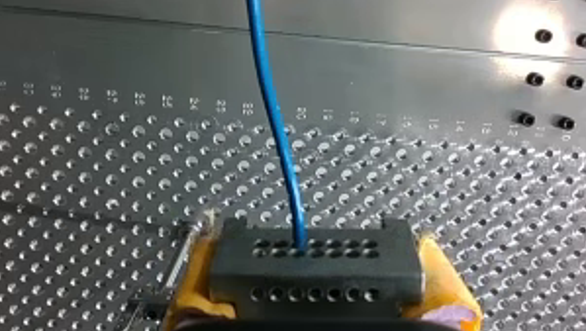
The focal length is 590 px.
Range to the spot at (x=406, y=22), in centimeters? -> 42.0 cm
Compute the depth of the spot at (x=195, y=194) in camera coordinates. (Unit: centimeters) -> 46.0 cm
What's the depth of the spot at (x=98, y=185) in this frame, in centimeters? -> 45.9 cm
